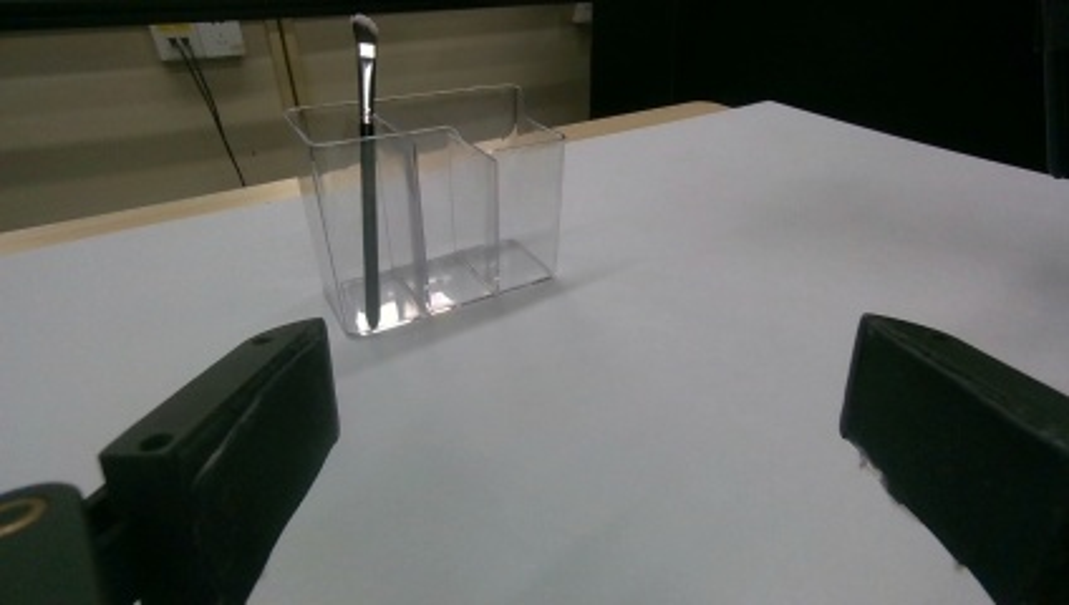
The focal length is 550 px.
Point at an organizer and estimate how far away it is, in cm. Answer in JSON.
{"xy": [462, 180], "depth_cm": 26.4}
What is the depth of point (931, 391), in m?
0.073
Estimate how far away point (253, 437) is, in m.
0.066
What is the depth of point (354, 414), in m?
0.238
